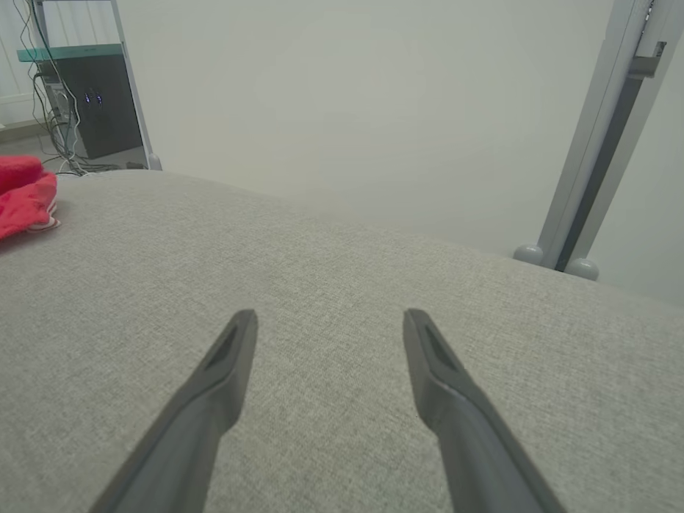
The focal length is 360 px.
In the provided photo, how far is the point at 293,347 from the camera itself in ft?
0.53

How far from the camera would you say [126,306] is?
0.607 ft

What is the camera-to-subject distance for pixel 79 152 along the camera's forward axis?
158.2 centimetres

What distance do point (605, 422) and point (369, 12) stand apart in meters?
0.59

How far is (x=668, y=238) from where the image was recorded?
45.4cm

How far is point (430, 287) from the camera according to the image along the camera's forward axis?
21.5 cm

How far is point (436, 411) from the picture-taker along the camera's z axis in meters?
0.08

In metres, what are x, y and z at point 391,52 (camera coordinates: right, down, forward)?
(0.071, -0.297, 0.556)

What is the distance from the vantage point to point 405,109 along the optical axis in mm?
575

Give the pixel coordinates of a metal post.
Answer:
(594, 162)

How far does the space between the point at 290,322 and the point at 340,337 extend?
1.07 inches

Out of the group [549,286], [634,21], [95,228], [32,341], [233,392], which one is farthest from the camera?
[634,21]

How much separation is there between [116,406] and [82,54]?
1909 mm

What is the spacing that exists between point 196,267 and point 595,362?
21.9 centimetres

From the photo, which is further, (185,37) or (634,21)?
(185,37)

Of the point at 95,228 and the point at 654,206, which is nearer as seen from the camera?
the point at 95,228

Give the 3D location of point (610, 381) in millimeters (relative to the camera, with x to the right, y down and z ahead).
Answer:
(115, 53, 153)

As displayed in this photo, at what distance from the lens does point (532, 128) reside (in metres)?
0.49
